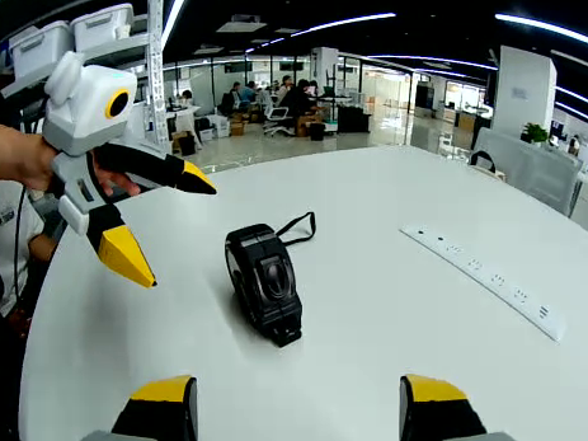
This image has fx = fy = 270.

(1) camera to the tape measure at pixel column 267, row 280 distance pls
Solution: 0.21 m.
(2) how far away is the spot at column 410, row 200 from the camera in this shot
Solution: 0.51 m.
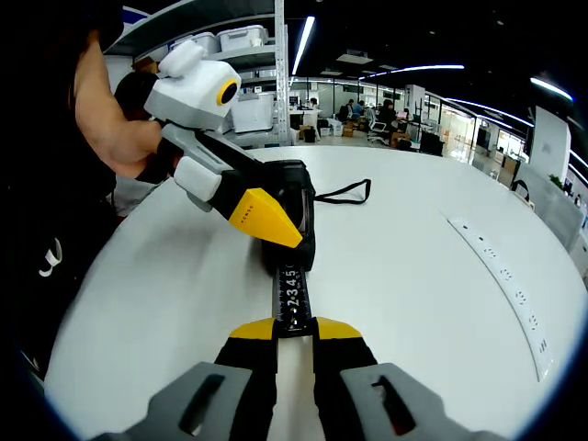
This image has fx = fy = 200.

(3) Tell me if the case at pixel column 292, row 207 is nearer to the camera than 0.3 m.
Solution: Yes.
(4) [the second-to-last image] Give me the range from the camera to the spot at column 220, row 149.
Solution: 3.95 m.
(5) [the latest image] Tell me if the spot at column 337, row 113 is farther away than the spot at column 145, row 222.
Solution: Yes.
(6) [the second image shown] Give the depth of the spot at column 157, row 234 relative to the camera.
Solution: 0.22 m.
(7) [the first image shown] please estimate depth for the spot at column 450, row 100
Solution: 5.11 m.
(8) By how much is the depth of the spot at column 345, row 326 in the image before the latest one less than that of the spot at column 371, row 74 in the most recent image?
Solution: 4.05 m.
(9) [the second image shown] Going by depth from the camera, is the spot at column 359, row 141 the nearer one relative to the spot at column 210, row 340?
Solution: No.
